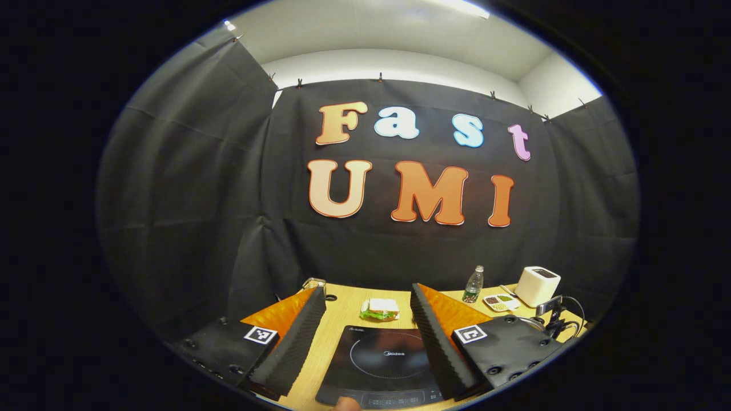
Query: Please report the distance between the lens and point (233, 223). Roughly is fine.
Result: Point (233, 223) sits about 24 inches away.
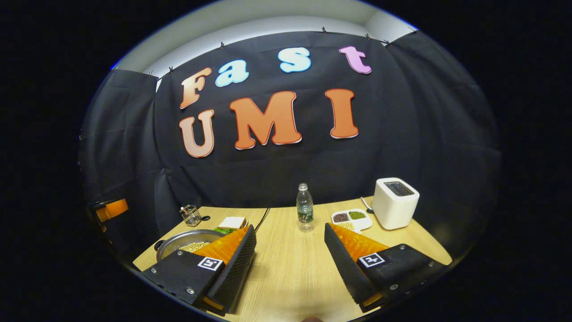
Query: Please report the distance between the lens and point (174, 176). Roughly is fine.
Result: Point (174, 176) sits about 32 inches away.
